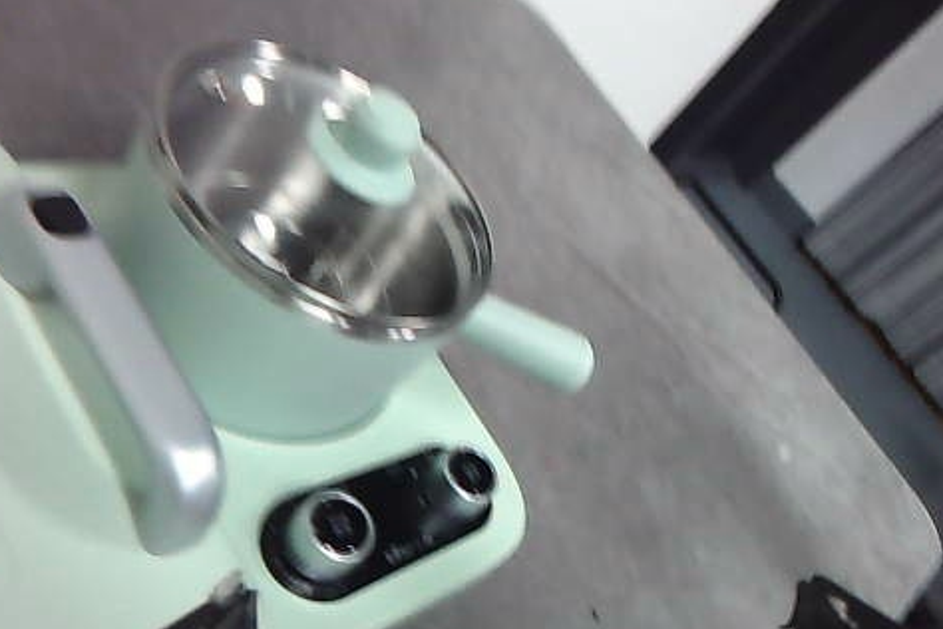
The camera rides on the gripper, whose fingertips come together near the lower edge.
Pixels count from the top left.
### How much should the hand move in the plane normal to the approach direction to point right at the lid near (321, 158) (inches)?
left: 3.3 in, up: 1.3 in

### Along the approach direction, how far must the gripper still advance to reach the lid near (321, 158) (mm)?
approx. 269 mm

